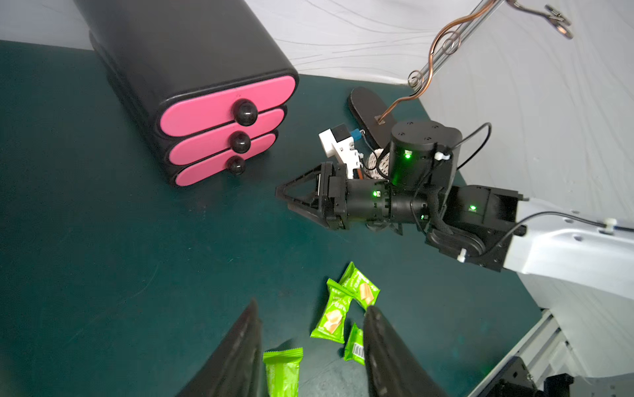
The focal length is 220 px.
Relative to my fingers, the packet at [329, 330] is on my right.
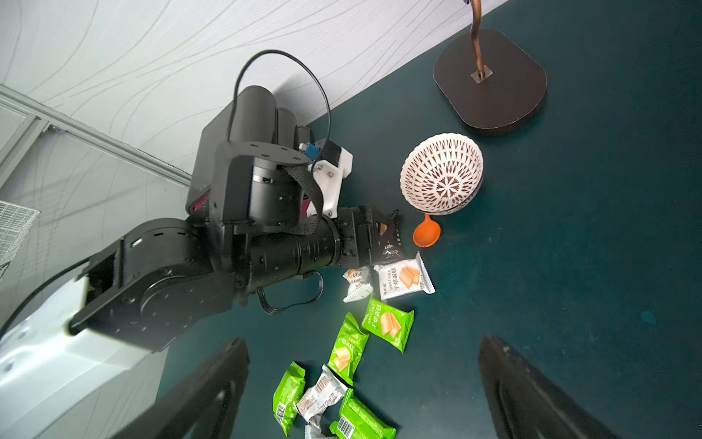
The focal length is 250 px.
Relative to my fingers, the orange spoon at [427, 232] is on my right.
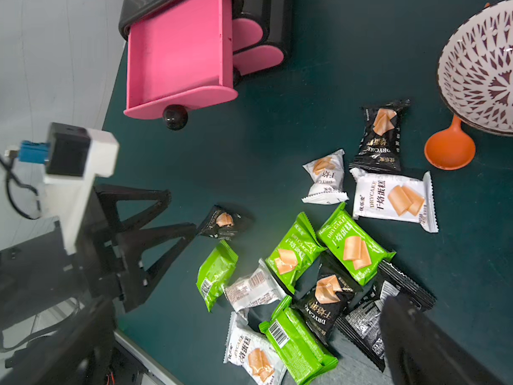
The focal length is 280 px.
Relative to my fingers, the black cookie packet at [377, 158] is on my right.
